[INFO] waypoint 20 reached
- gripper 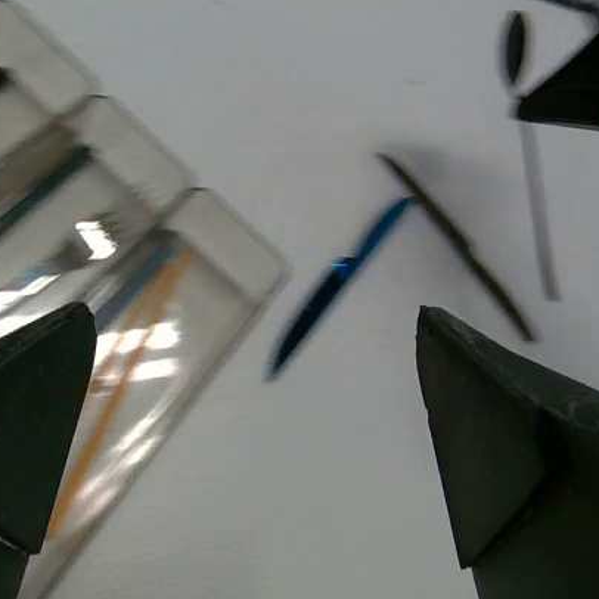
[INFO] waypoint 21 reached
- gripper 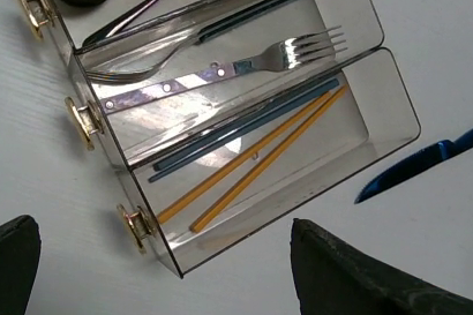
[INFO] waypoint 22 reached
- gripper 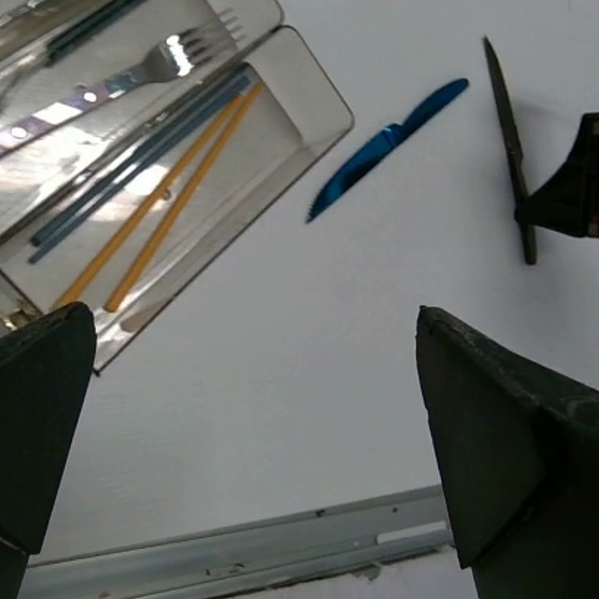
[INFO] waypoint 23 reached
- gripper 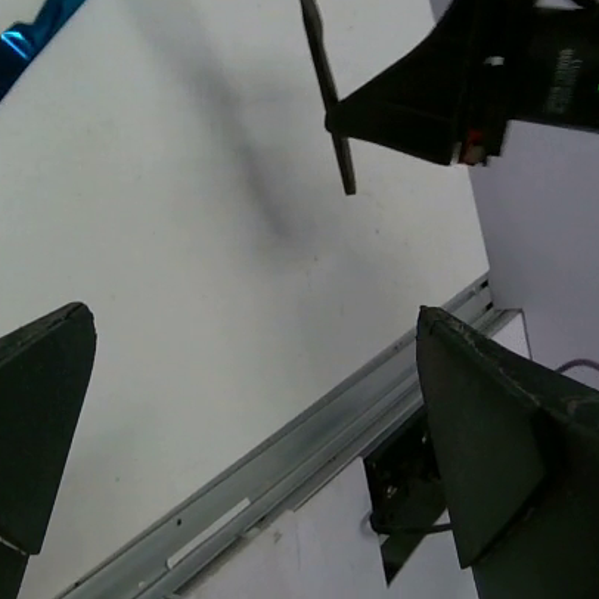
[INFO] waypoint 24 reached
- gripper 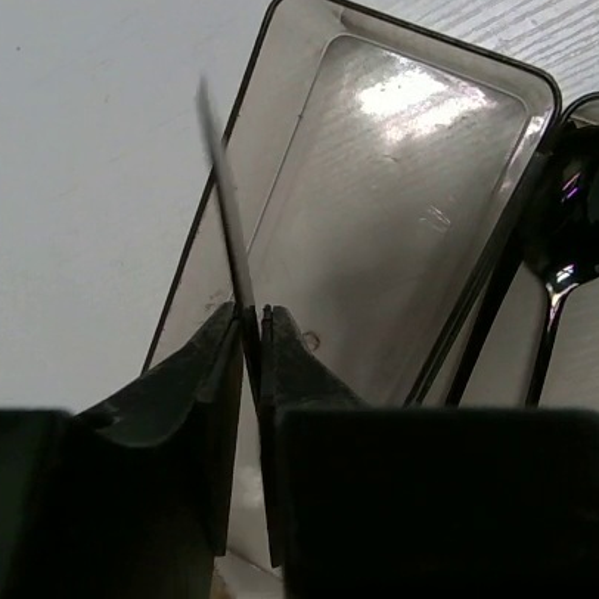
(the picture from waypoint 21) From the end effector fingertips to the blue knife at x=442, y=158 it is 387 millimetres.
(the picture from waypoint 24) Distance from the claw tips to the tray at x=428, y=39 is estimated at 117 millimetres.
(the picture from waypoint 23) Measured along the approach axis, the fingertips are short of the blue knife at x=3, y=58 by 187 millimetres.
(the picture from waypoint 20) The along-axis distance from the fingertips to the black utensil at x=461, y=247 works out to 251 millimetres.
